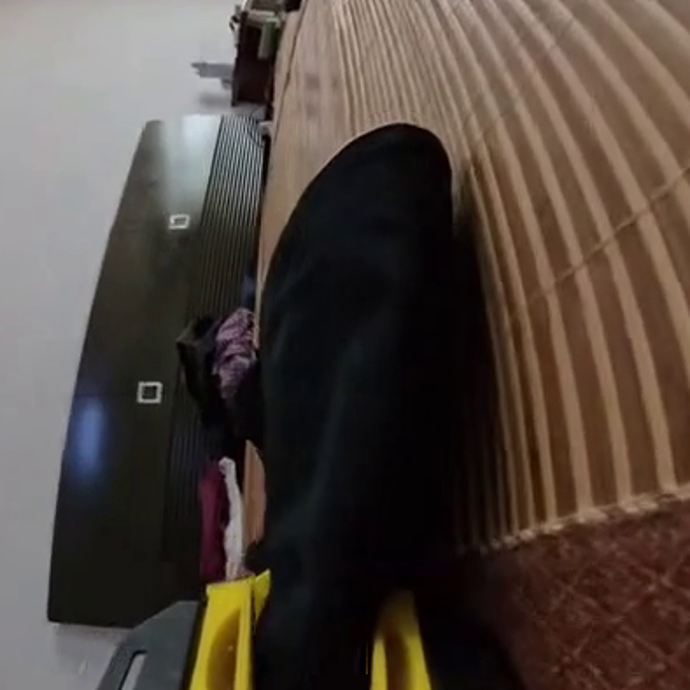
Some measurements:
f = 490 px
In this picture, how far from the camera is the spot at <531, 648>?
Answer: 10.3 cm
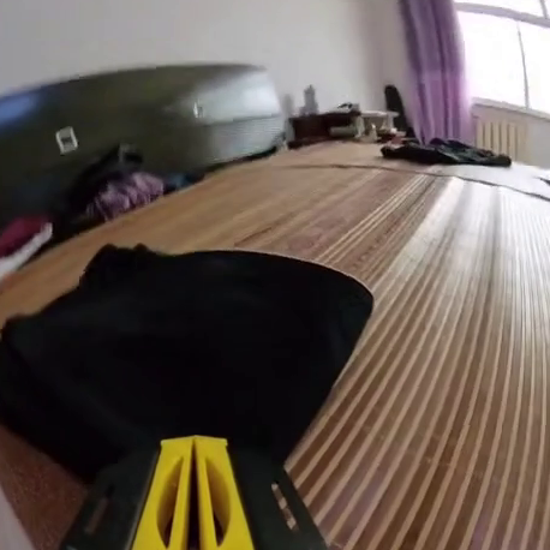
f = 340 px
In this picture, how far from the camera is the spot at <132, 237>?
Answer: 73.7 cm
